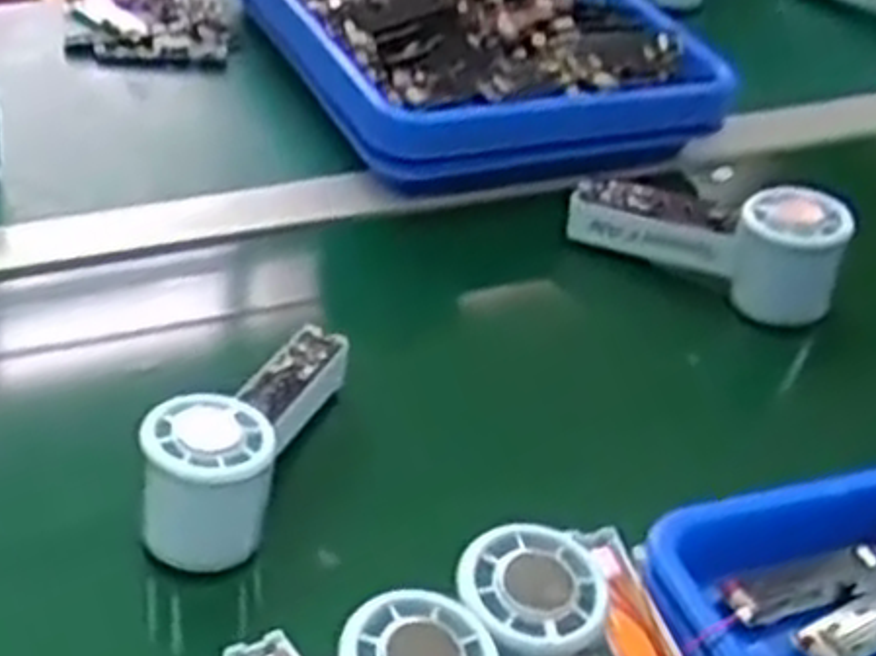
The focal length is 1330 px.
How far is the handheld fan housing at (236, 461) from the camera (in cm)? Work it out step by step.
Opposite edges: (310, 324), (180, 572)
Real span ~ 13.1 cm
Apparent span = sqrt((310 - 180)**2 + (572 - 324)**2) = 280 px
Depth = focal length * real span / apparent span = 1330 * 13.1 / 280 = 62.2 cm
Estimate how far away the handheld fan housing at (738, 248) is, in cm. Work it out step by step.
Opposite edges: (571, 192), (838, 280)
Real span ~ 15.8 cm
Apparent span = sqrt((838 - 571)**2 + (280 - 192)**2) = 281 px
Depth = focal length * real span / apparent span = 1330 * 15.8 / 281 = 74.8 cm
